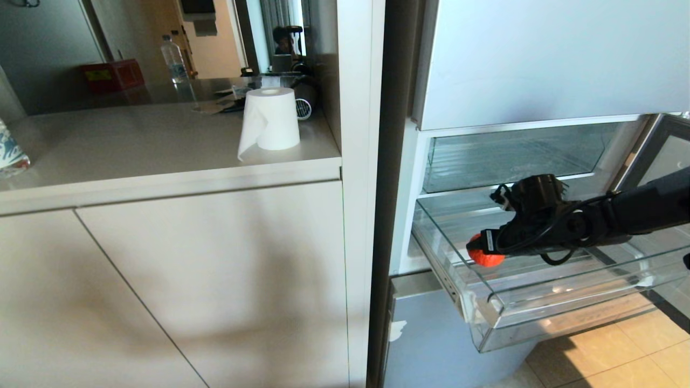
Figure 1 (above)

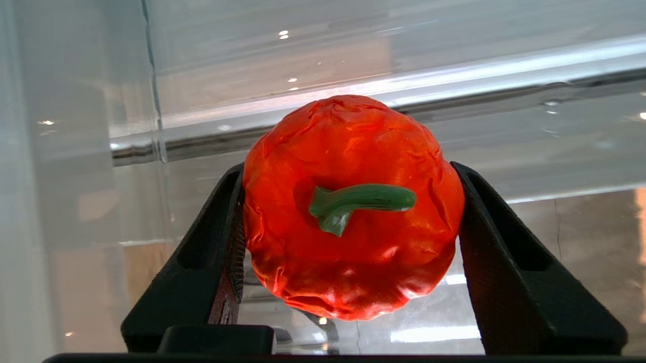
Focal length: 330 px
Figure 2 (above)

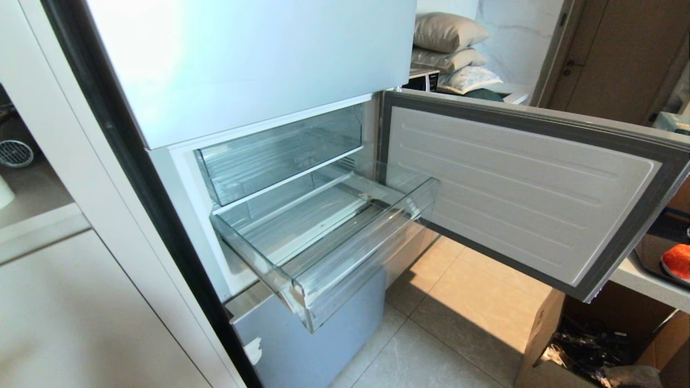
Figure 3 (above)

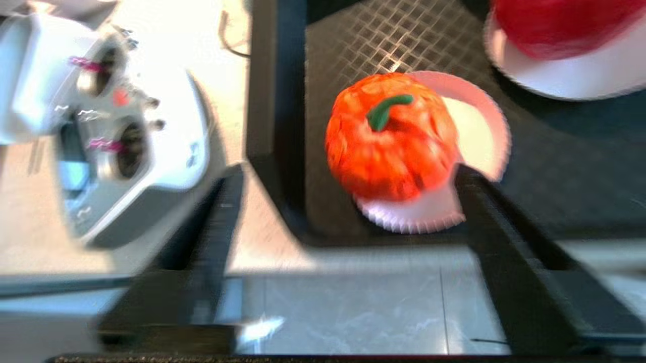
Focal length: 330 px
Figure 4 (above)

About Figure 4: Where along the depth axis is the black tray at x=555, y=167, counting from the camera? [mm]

193

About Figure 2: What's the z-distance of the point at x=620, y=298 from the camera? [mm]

880

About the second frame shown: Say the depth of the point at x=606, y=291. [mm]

885

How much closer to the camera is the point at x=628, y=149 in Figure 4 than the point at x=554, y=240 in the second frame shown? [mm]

723

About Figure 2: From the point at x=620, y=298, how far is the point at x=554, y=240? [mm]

226

